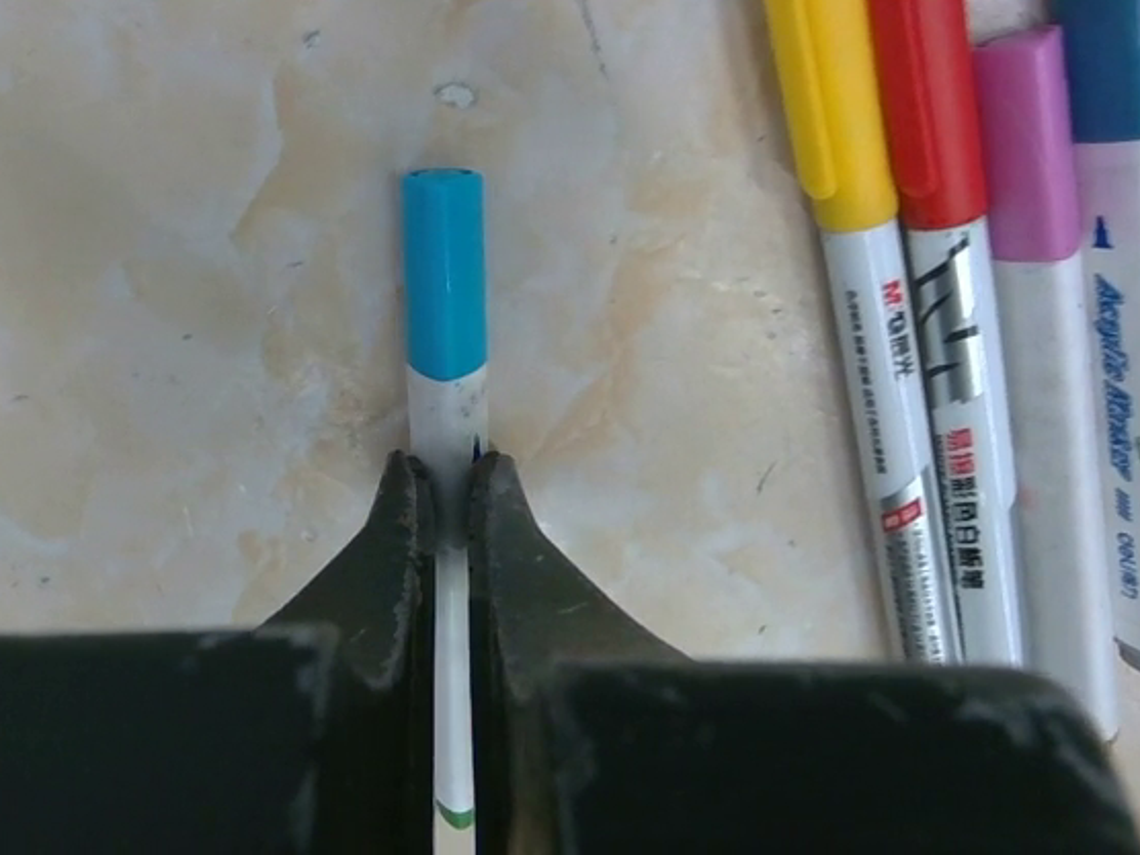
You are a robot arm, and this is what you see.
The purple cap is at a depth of 12.1 cm.
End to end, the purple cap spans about 3.1 cm.
